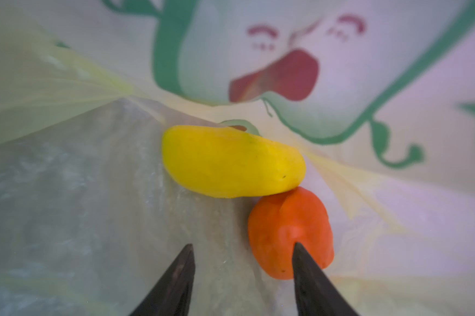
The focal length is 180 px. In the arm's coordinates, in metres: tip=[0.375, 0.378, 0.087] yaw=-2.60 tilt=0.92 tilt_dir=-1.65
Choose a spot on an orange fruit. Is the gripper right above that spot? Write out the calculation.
Orange fruit: pixel (290, 232)
Going straight down, the gripper lands at: (186, 232)
Gap right in the picture ~ 0.061 m
Gap up in the picture ~ 0.001 m
Picture right, in the arm's axes = (cos(yaw), sin(yaw)) = (cos(-2.60), sin(-2.60)) = (-0.857, -0.516)
Picture up, in the arm's axes = (-sin(yaw), cos(yaw)) = (0.516, -0.857)
Move = gap right * picture right + gap up * picture up = 0.061 * (-0.857, -0.516) + 0.001 * (0.516, -0.857) = (-0.052, -0.032) m
New position = tip + move = (0.375, 0.378) + (-0.052, -0.032) = (0.323, 0.346) m
Length of the move = sqrt((-0.052)**2 + (-0.032)**2) = 0.061 m
Lined up (within 0.02 m)? 0.061 >= 0.02, so no
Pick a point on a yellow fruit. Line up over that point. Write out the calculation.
Yellow fruit: pixel (231, 162)
Going straight down, the gripper lands at: (186, 232)
Gap right in the picture ~ 0.012 m
Gap up in the picture ~ 0.050 m
Picture right, in the arm's axes = (cos(yaw), sin(yaw)) = (cos(-2.60), sin(-2.60)) = (-0.857, -0.516)
Picture up, in the arm's axes = (-sin(yaw), cos(yaw)) = (0.516, -0.857)
Move = gap right * picture right + gap up * picture up = 0.012 * (-0.857, -0.516) + 0.050 * (0.516, -0.857) = (0.016, -0.049) m
New position = tip + move = (0.375, 0.378) + (0.016, -0.049) = (0.391, 0.329) m
Length of the move = sqrt(0.016**2 + (-0.049)**2) = 0.052 m
Lined up to begin with (within 0.02 m)? 0.052 >= 0.02, so no
